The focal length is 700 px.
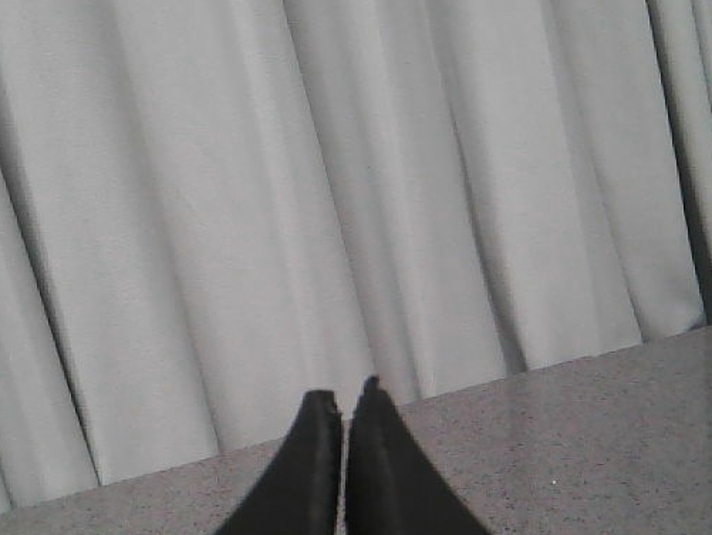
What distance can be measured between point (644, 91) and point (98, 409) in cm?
62.0

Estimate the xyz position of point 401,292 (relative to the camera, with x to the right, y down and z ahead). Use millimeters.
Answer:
(44, 24, 674)

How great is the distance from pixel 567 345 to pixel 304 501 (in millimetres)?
678

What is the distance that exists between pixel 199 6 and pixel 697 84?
0.51m

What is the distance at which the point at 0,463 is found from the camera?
0.61m

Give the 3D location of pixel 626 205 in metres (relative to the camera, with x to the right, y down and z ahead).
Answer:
(0.288, -0.066, 0.755)

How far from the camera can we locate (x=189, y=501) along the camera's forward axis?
1.860 feet

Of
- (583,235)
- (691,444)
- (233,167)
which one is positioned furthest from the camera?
(583,235)

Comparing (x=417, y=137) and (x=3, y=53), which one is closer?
(x=3, y=53)

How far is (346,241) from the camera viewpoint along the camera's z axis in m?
0.66

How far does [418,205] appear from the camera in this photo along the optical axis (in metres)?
0.65

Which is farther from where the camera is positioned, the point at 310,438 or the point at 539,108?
the point at 539,108

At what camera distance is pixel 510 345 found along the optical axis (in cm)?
73.3

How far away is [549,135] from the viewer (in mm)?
674

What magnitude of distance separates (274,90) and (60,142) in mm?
180

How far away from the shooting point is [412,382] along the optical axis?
2.279 ft

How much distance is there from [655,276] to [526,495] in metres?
0.38

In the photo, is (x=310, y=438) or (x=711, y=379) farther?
(x=711, y=379)

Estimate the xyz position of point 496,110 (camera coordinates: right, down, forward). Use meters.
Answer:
(0.135, -0.151, 0.671)

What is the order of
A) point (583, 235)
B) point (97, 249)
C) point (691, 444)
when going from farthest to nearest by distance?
point (583, 235)
point (97, 249)
point (691, 444)

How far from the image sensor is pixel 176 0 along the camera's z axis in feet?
1.99

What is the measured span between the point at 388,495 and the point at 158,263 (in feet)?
1.84

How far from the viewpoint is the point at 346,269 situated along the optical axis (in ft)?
2.12
